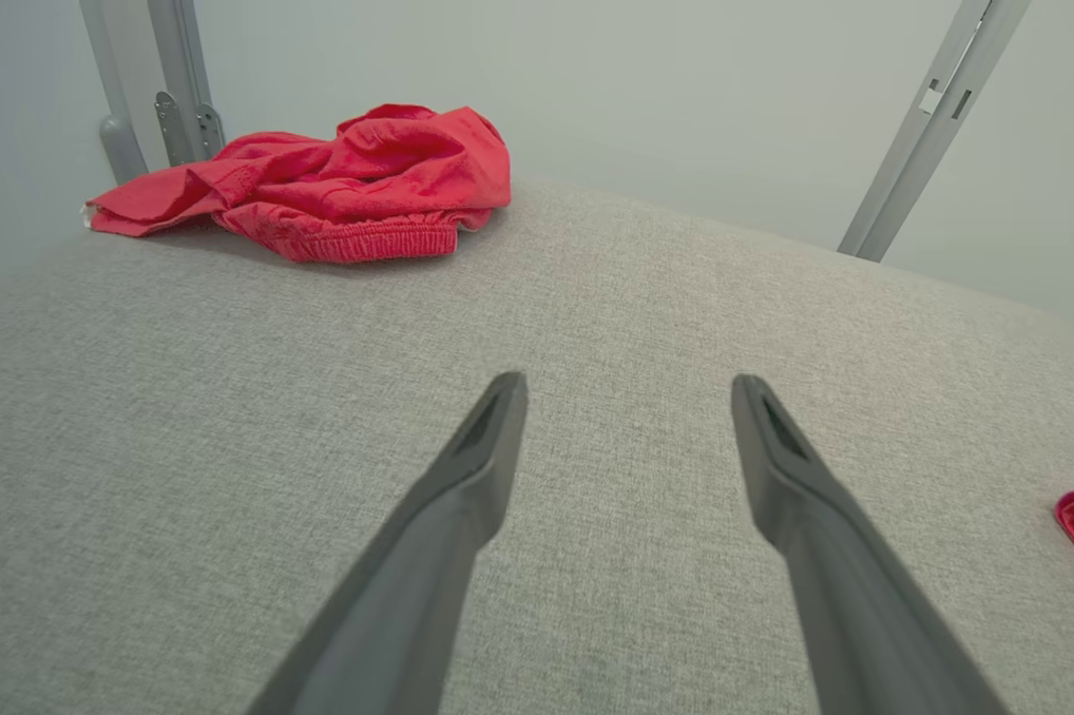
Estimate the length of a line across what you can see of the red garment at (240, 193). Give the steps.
True size ≈ 25.0 cm
Edges: (92, 206), (509, 171)
Size in pixels = √((509 − 92)² + (206 − 171)²) = 418 px
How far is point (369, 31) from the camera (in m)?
0.667
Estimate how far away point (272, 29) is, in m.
0.674
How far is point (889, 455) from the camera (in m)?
0.247
